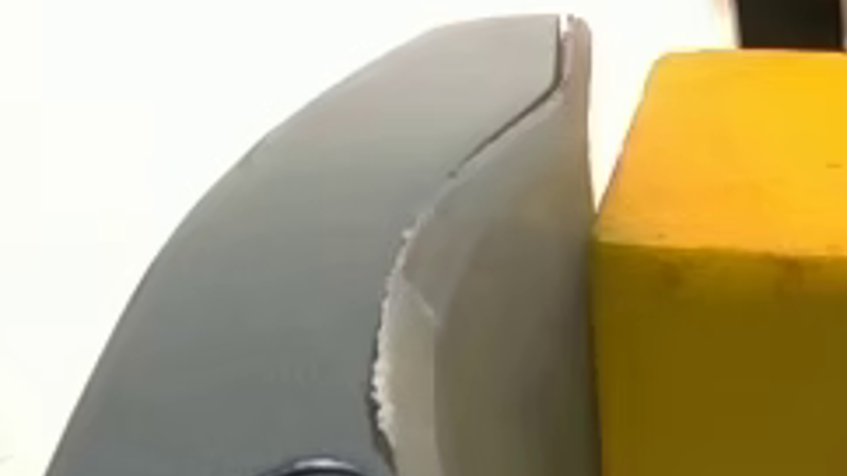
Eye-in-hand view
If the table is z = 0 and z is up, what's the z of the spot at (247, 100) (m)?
About 0.000 metres

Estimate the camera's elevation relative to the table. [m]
About 0.213 metres

